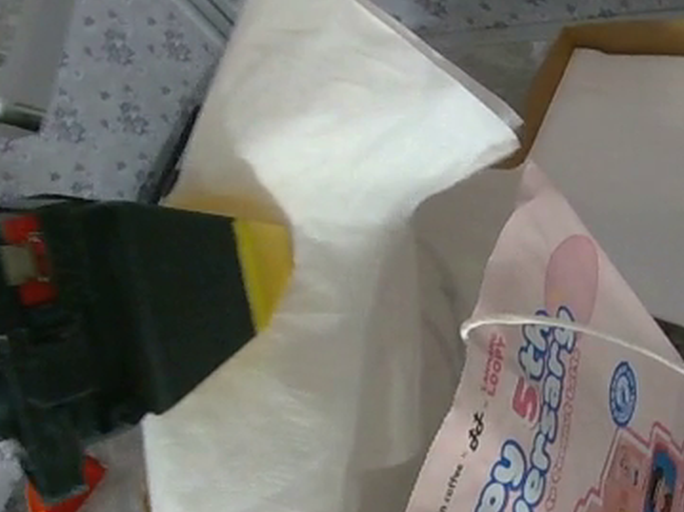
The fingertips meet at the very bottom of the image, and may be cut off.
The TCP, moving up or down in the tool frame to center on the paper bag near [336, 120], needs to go 0.4cm up.
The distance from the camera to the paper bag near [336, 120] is 22.7cm.
